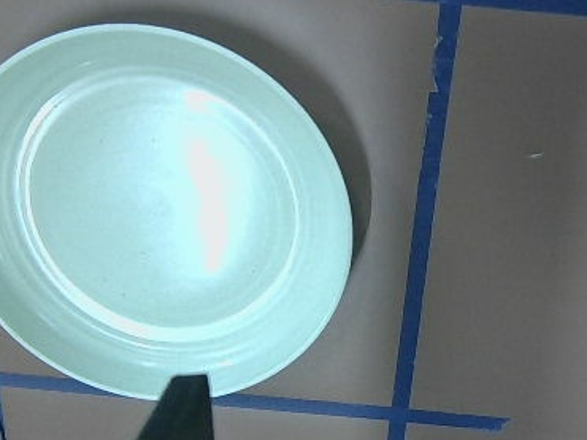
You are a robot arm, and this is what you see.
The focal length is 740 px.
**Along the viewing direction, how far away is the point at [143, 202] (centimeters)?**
38.4

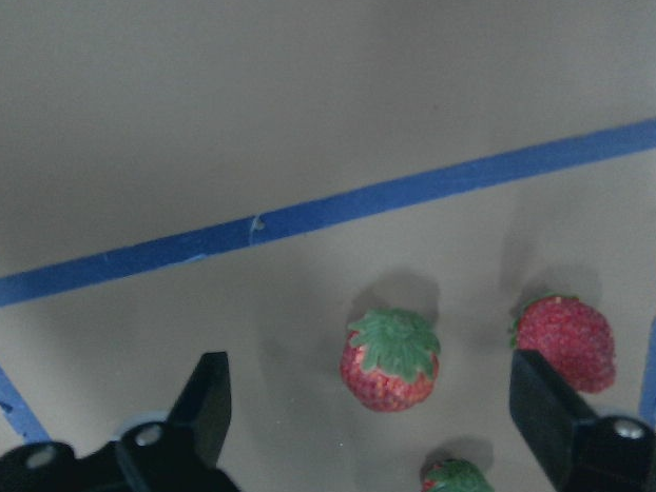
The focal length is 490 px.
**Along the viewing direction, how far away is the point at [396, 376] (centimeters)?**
14.6

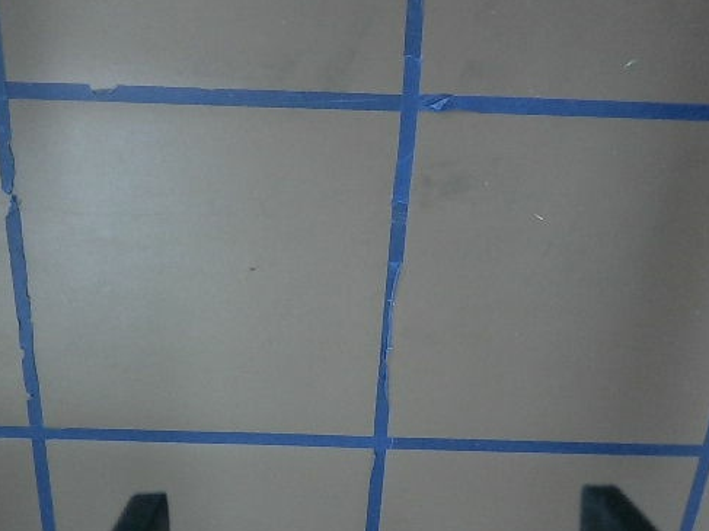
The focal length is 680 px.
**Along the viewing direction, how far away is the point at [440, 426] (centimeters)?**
47.9

